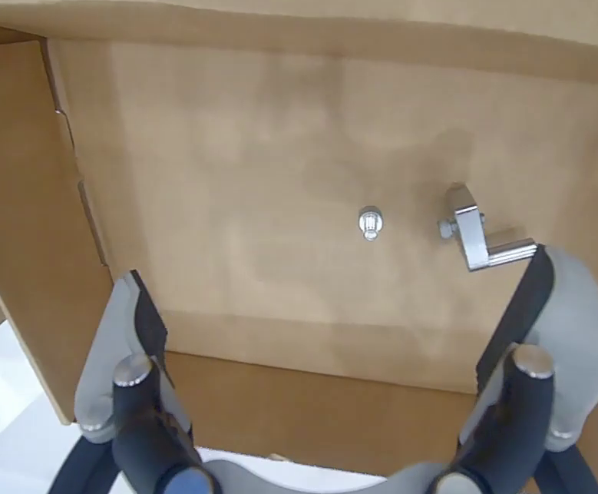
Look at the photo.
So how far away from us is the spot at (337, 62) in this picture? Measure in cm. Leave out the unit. 16
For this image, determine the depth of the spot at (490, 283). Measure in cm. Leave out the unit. 20
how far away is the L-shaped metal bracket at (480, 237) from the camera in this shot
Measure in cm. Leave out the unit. 17
